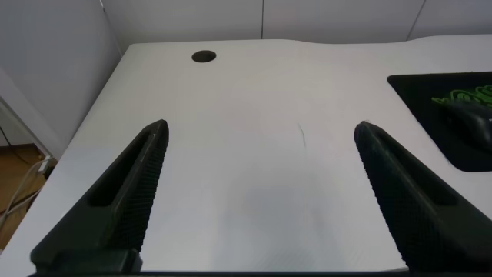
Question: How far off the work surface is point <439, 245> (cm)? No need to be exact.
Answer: About 22 cm

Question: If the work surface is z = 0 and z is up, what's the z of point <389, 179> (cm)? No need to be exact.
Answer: About 22 cm

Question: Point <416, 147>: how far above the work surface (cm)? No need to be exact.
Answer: About 0 cm

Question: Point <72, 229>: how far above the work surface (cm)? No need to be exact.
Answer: About 23 cm

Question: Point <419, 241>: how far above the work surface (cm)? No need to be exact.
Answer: About 22 cm

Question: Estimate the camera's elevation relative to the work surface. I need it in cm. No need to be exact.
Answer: About 30 cm

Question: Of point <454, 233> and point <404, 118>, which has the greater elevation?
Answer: Point <454, 233>

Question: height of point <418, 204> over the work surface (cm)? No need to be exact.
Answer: About 22 cm

